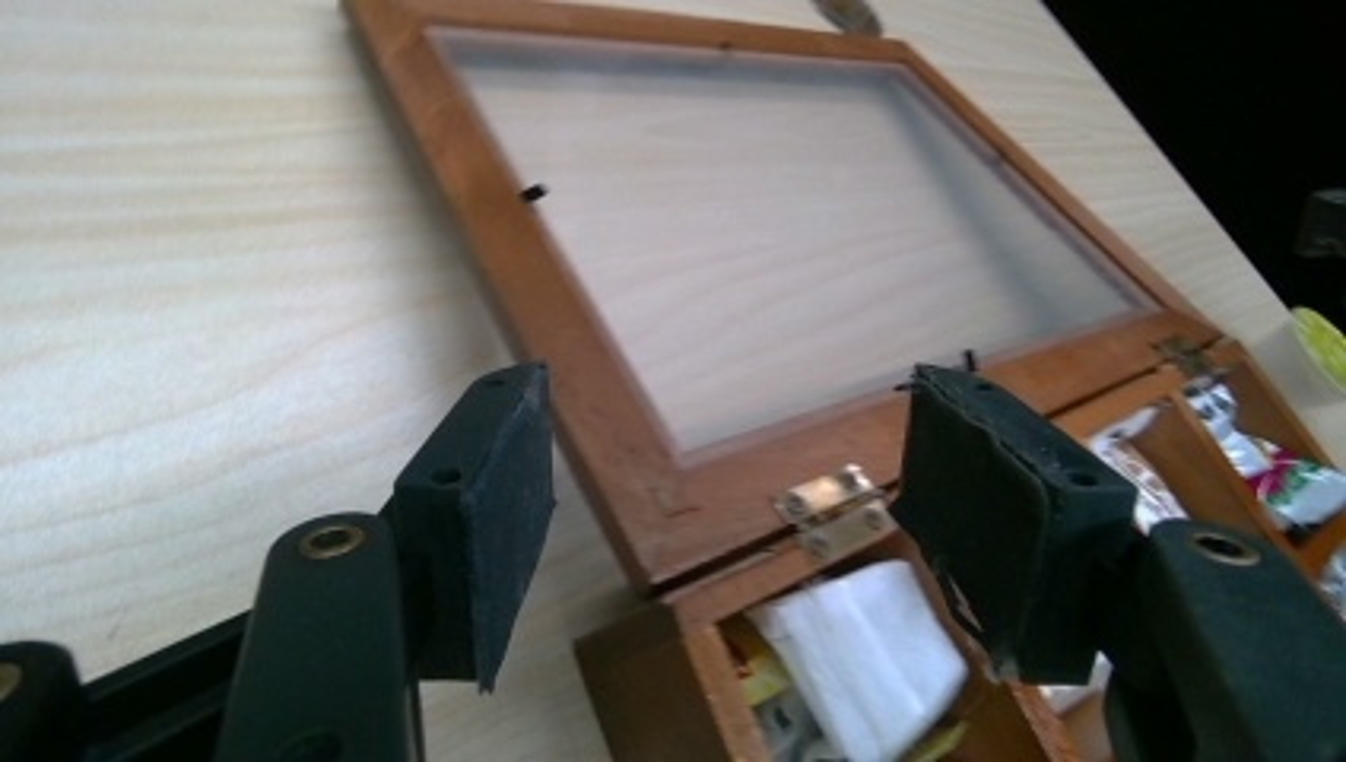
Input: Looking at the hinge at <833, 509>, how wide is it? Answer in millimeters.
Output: 16 mm.
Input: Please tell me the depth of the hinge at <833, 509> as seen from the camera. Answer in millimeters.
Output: 138 mm.
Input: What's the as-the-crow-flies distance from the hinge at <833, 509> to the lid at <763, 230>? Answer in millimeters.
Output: 136 mm.
